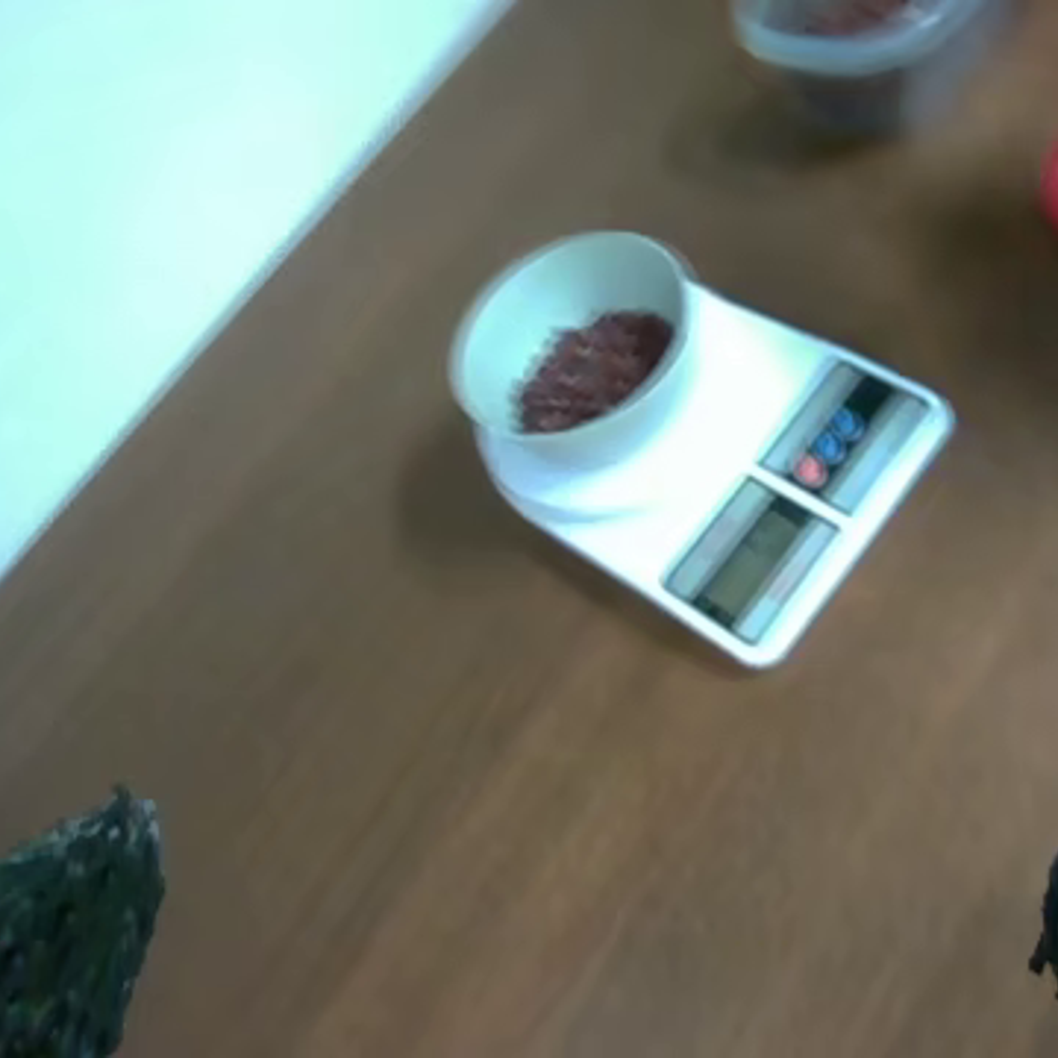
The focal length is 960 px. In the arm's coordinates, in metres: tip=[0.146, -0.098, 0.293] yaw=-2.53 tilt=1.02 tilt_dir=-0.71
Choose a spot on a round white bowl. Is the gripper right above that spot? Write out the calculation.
Round white bowl: pixel (601, 274)
Where the gripper would land: (930, 1018)
Offset right in the picture ≈ -0.106 m
Offset up in the picture ≈ 0.336 m
Picture right, in the arm's axes = (cos(yaw), sin(yaw)) = (cos(-2.53), sin(-2.53)) = (-0.819, -0.574)
Picture up, in the arm's axes = (-sin(yaw), cos(yaw)) = (0.574, -0.819)
Move = offset right * picture right + offset up * picture up = -0.106 * (-0.819, -0.574) + 0.336 * (0.574, -0.819) = (0.280, -0.214) m
Target = tip + move = (0.146, -0.098) + (0.280, -0.214) = (0.426, -0.312) m
Distance to move = sqrt(0.280^2 + (-0.214)^2) = 0.352 m
Lined up (within 0.02 m)? 0.352 >= 0.02, so no
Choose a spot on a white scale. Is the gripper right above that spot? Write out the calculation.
White scale: pixel (730, 518)
Where the gripper would land: (930, 1018)
Offset right in the picture ≈ -0.057 m
Offset up in the picture ≈ 0.207 m
Picture right, in the arm's axes = (cos(yaw), sin(yaw)) = (cos(-2.53), sin(-2.53)) = (-0.819, -0.574)
Picture up, in the arm's axes = (-sin(yaw), cos(yaw)) = (0.574, -0.819)
Move = offset right * picture right + offset up * picture up = -0.057 * (-0.819, -0.574) + 0.207 * (0.574, -0.819) = (0.166, -0.137) m
Target = tip + move = (0.146, -0.098) + (0.166, -0.137) = (0.312, -0.235) m
Distance to move = sqrt(0.166^2 + (-0.137)^2) = 0.215 m
Lined up (within 0.02 m)? 0.215 >= 0.02, so no
